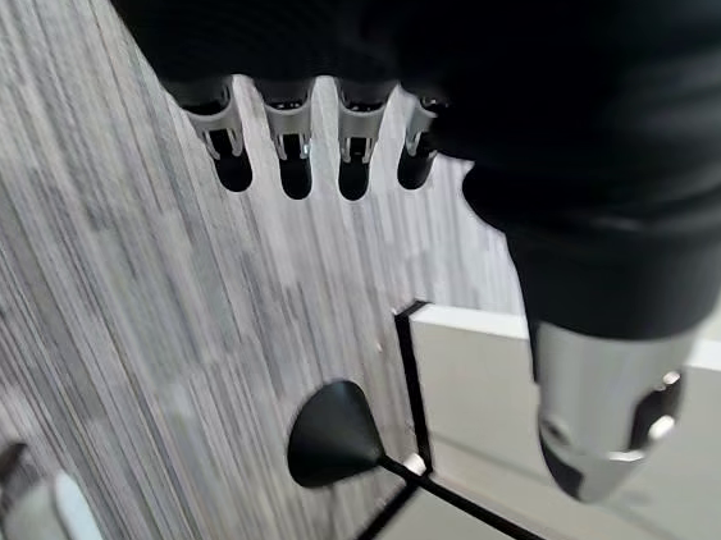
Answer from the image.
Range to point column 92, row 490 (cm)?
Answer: 56.4 cm
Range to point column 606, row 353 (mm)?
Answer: 67 mm
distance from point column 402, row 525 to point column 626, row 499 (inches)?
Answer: 22.0 in
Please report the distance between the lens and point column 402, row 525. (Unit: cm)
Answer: 106.5 cm
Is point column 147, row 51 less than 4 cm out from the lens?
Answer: No
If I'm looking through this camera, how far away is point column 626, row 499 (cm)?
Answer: 76.3 cm
